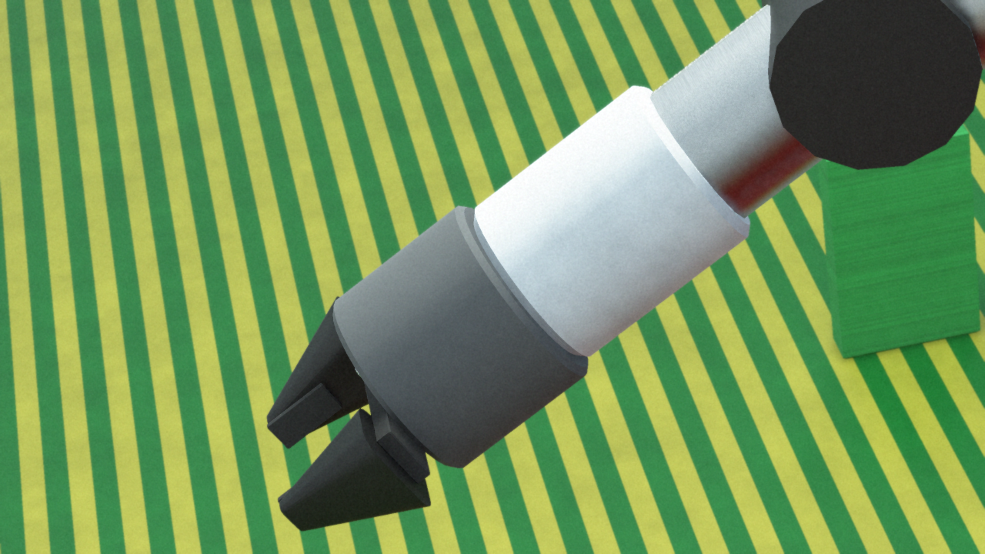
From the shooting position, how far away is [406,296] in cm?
102.5

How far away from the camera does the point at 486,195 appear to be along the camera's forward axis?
9.999 feet

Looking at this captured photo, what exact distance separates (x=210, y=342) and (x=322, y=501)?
6.130 feet

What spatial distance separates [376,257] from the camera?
2.975 meters

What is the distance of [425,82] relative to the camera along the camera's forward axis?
3261 millimetres

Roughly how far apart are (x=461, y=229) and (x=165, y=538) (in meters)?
1.641

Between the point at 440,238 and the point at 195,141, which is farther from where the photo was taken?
the point at 195,141

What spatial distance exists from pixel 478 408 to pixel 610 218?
0.077 m

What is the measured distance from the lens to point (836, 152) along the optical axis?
1.006 m

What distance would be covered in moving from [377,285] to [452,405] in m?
0.048

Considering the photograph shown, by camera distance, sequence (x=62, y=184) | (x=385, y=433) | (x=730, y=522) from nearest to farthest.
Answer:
(x=385, y=433) < (x=730, y=522) < (x=62, y=184)

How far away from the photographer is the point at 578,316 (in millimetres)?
1020

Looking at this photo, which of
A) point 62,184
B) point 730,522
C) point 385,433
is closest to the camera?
point 385,433

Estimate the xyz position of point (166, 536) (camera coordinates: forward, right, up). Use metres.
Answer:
(2.633, -0.273, -0.218)

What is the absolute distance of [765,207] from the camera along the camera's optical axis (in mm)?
2960

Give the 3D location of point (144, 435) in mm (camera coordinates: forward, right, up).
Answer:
(2768, -307, -139)

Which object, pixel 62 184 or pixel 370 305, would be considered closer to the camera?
pixel 370 305

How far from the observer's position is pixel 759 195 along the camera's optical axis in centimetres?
102.1

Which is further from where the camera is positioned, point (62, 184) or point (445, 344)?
point (62, 184)

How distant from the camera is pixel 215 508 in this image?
8.719ft

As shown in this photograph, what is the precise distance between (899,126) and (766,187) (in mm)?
48

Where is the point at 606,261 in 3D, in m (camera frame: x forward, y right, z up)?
(1.013, 0.037, 0.005)
